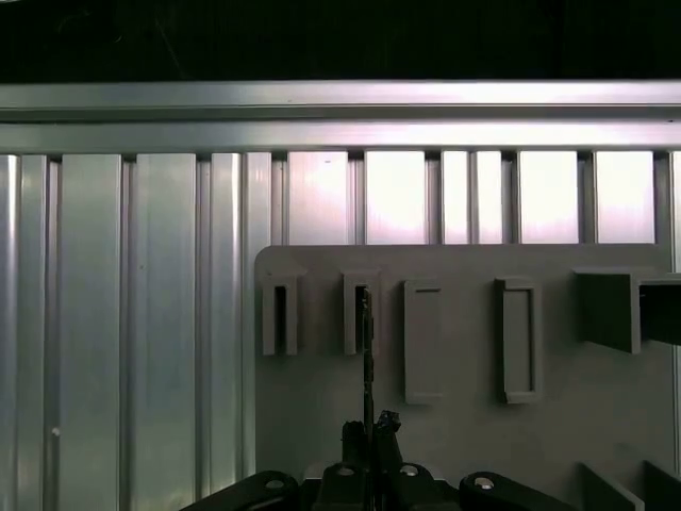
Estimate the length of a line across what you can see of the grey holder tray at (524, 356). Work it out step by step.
Real size: about 20.8 cm
Edge pixels: (255, 376), (671, 376)
Apparent size = 671 - 255 = 416 px
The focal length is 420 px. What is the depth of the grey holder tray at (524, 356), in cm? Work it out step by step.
Depth = focal length * real size / apparent size = 420 * 20.8 / 416 = 21.0 cm
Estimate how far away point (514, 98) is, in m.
0.216
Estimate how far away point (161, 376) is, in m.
0.214
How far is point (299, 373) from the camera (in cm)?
20.9
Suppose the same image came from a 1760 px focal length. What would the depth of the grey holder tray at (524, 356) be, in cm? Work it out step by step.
Depth = focal length * real size / apparent size = 1760 * 20.8 / 416 = 88.0 cm
